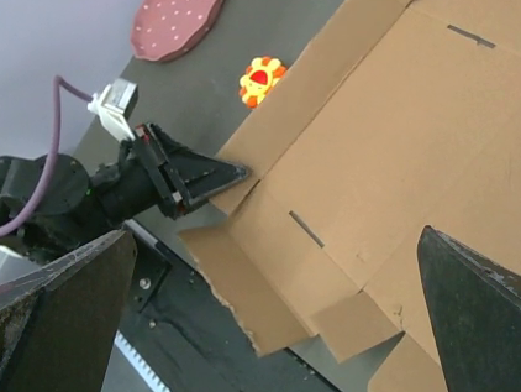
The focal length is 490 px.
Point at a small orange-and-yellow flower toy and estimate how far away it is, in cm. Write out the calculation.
Pixel: (264, 73)
Endpoints: (242, 98), (276, 58)
Span in pixels = √((276 − 242)² + (98 − 58)²) = 52 px
Physical span ≈ 6.4 cm
Depth = focal length × physical span ÷ span in pixels = 490 × 6.4 ÷ 52 = 60.3 cm
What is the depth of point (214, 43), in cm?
71.3
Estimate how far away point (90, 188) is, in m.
0.448
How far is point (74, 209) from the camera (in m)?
0.436
